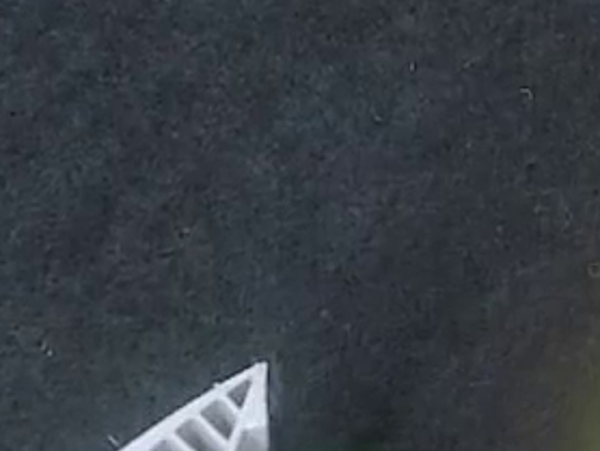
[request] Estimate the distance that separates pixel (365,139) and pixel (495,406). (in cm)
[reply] Estimated: 4.8 cm.
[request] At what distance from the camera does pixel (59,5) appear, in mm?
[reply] Pixel (59,5) sits about 166 mm away.
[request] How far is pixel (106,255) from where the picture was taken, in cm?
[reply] About 15.6 cm.
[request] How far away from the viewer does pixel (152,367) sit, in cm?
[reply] Around 15.2 cm.
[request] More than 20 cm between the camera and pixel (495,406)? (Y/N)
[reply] N
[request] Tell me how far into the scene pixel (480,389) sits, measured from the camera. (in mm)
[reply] 153 mm from the camera.
